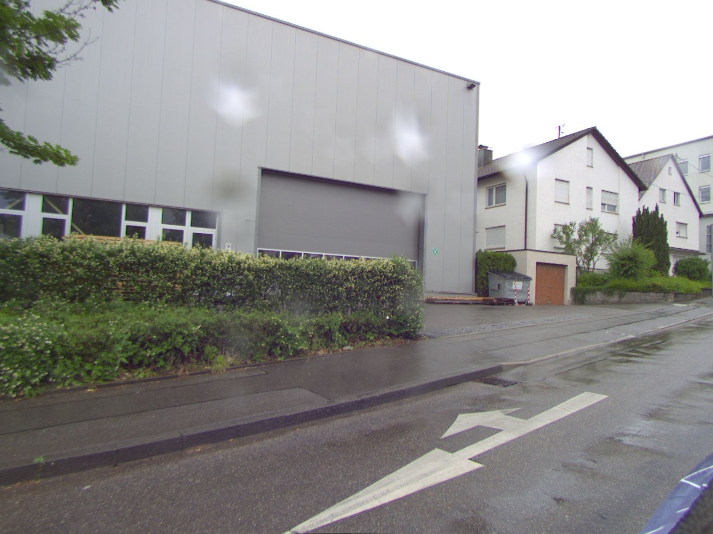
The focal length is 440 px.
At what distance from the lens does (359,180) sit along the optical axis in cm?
1939

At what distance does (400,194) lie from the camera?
2090 cm

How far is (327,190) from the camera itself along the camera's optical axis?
1917 centimetres

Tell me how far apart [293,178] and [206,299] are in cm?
1178

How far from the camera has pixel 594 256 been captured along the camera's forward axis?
1004 inches

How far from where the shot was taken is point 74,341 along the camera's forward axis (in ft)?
17.0

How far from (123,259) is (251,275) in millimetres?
2037

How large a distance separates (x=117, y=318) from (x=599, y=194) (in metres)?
31.1

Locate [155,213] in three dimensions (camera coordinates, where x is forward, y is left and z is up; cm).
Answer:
(1570, 726, 185)

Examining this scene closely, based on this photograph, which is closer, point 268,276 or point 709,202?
point 268,276

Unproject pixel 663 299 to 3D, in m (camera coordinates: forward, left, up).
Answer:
(21.36, -14.38, -1.46)

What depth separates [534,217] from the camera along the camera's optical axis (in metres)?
27.0

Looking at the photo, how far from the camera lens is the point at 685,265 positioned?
93.2ft

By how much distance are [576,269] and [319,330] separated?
20.8 m

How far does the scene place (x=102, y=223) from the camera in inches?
585

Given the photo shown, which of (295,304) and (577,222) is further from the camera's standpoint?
(577,222)

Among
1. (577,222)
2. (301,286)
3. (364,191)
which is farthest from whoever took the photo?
(577,222)

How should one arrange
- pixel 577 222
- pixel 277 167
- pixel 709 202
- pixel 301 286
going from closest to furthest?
pixel 301 286 → pixel 277 167 → pixel 577 222 → pixel 709 202

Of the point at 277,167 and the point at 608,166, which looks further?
the point at 608,166

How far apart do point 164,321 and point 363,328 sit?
3.54m

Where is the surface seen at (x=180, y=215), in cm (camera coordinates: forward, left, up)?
(1607, 650, 185)

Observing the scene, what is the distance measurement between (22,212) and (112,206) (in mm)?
2627

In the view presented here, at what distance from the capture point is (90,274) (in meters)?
6.68
